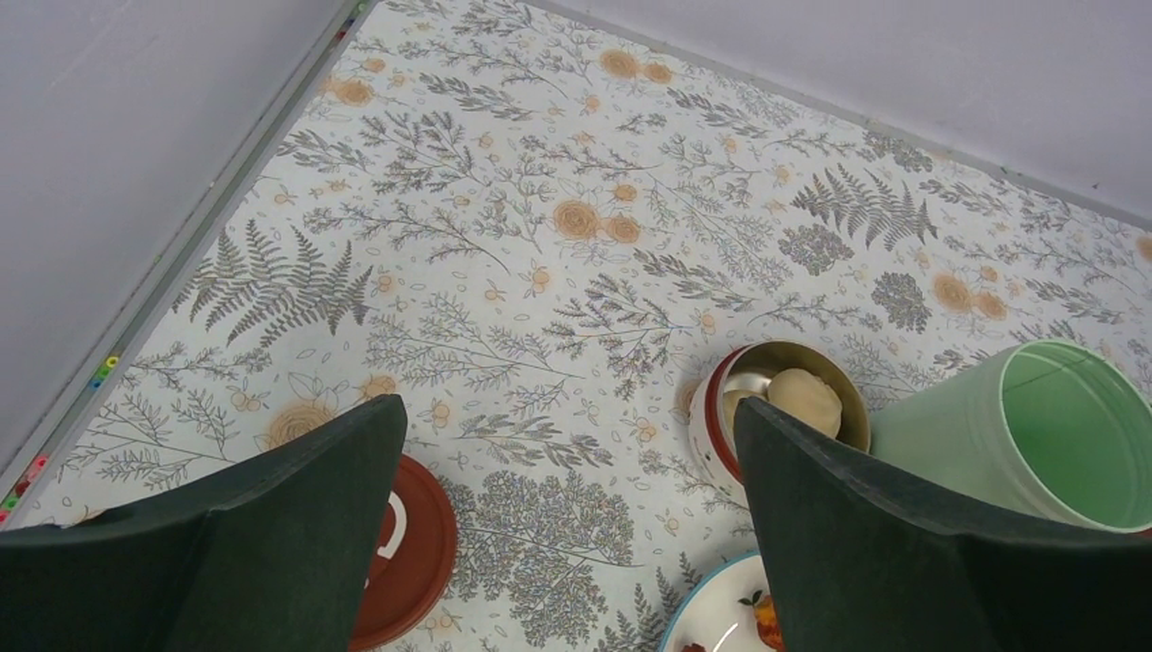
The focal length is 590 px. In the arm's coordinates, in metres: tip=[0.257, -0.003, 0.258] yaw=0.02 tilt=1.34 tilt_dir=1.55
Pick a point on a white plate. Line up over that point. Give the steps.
White plate: at (713, 621)
Where the gripper would land: (502, 536)
Error right in the image ≈ 0.134 m
Error up in the image ≈ -0.048 m
Image right, in the arm's axes = (cos(yaw), sin(yaw)) = (cos(0.02), sin(0.02)) = (1.000, 0.020)
Image up, in the arm's axes = (-sin(yaw), cos(yaw)) = (-0.020, 1.000)
Move = error right × image right + error up × image up = 0.134 × (1.000, 0.020) + (-0.048) × (-0.020, 1.000) = (0.135, -0.045) m
Target = tip + move = (0.257, -0.003) + (0.135, -0.045) = (0.392, -0.048) m
Length of the move = √(0.135² + (-0.045)²) = 0.142 m
Lined up to begin with (within 0.02 m)? 0.142 ≥ 0.02, so no
